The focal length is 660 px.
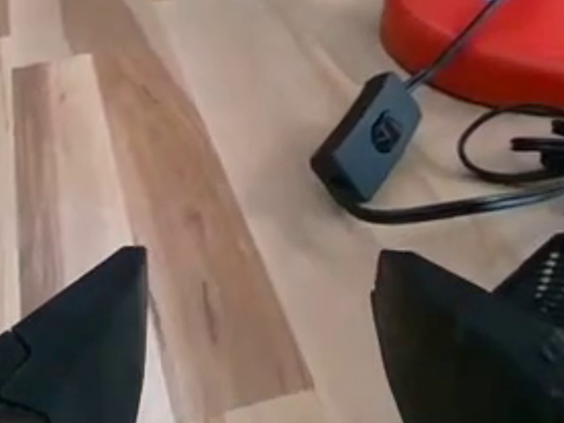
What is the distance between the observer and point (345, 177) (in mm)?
251

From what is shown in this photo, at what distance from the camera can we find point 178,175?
28.1cm

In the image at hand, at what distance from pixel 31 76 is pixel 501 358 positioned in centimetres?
32.1

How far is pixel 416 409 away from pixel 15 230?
20.5 cm

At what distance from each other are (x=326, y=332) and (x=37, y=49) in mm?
242

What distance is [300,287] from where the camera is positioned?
0.237m

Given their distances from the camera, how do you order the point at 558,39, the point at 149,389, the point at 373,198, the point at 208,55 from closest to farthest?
the point at 149,389 < the point at 373,198 < the point at 558,39 < the point at 208,55

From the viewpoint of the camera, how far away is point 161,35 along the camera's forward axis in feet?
1.204

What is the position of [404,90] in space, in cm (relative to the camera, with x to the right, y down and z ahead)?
(5.0, -5.1, 28.1)

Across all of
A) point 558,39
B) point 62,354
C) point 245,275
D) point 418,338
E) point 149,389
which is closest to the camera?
point 62,354

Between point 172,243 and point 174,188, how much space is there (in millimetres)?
31

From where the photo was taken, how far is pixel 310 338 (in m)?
0.222

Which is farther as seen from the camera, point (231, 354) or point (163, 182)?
point (163, 182)

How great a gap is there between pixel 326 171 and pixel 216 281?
0.192 ft

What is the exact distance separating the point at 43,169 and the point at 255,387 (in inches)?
5.57

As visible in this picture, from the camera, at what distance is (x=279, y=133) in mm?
301

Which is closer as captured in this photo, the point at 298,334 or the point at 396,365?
the point at 396,365

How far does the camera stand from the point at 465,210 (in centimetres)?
24.1

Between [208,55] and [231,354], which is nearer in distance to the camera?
[231,354]

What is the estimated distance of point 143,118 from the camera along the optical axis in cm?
31.0

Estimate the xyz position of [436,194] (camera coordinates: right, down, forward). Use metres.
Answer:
(0.060, -0.007, 0.271)

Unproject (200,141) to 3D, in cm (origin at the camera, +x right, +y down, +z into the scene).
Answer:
(-3.7, -3.2, 29.7)

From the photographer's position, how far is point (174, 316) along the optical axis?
0.228 meters
